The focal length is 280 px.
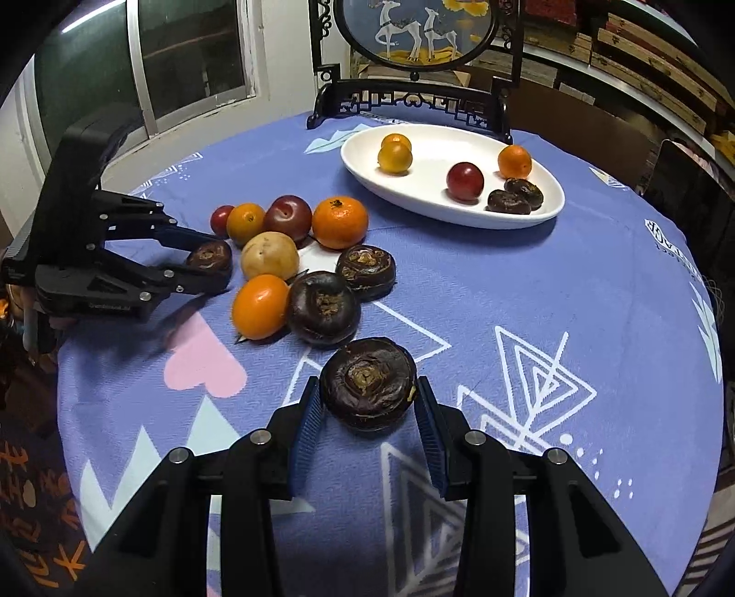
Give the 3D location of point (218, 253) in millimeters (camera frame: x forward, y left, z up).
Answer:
(186, 112, 44)

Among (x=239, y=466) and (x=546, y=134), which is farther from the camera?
(x=546, y=134)

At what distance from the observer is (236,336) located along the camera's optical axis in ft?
0.55

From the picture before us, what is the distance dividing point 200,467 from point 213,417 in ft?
0.27

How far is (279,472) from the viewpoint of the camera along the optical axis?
0.06 meters

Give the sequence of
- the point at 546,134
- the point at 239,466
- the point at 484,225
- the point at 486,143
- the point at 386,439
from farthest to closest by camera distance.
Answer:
the point at 546,134 > the point at 486,143 > the point at 484,225 > the point at 386,439 > the point at 239,466

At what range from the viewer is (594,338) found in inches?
6.33

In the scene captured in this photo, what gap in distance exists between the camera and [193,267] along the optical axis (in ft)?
0.54

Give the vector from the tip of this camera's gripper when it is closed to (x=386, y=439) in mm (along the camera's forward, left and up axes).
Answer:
(0, -7, -26)

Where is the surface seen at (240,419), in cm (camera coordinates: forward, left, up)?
(13.4, 7.0, -5.8)

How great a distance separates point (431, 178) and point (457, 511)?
0.998 ft

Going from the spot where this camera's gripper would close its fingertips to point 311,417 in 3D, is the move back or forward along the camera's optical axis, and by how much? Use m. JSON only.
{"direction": "back", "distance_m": 0.034}

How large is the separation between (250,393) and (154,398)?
0.07 meters

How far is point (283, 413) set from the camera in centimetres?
8.8

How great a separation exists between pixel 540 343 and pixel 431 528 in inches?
5.17

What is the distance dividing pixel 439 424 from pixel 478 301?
0.12 metres

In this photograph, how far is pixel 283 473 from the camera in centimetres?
6.3

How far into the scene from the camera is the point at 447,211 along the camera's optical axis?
19.9cm

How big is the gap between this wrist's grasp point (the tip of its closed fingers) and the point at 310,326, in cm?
4.6

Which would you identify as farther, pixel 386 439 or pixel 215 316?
pixel 215 316

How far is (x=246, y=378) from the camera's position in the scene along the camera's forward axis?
150 millimetres

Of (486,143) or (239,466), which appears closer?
(239,466)

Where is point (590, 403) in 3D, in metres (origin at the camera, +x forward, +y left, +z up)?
(0.132, -0.140, -0.058)

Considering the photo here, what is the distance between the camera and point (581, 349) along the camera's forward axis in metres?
0.16

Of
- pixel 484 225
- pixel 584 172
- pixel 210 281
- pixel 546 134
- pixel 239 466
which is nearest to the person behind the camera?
pixel 239 466

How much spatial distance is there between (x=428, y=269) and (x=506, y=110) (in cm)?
43.7

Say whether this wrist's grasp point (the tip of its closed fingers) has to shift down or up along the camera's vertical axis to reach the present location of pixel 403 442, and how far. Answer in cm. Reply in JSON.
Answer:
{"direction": "down", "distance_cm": 2.7}
